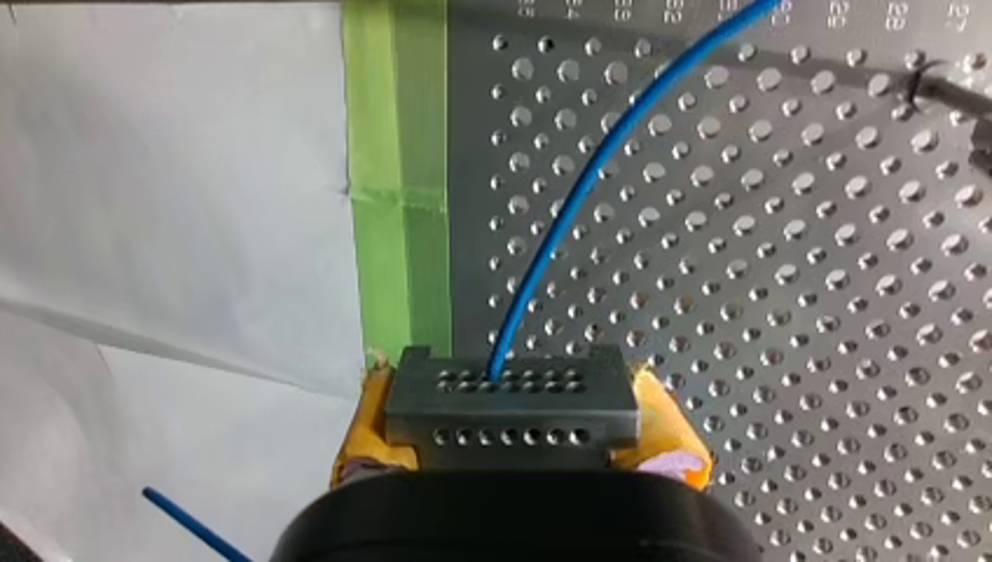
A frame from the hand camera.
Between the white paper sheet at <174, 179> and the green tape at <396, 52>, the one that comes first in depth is the green tape.
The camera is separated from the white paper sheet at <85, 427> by 47.9 centimeters.
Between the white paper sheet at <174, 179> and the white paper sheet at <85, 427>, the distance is 21.4 centimeters.
